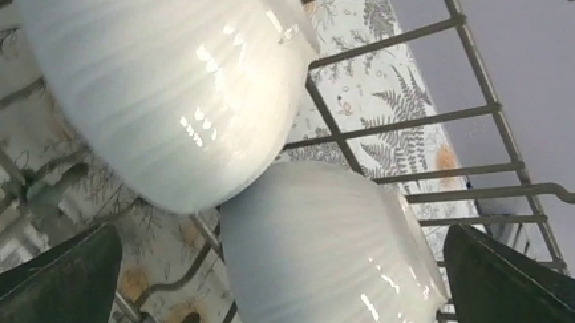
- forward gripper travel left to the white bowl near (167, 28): 4.7 cm
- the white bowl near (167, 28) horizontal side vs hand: left
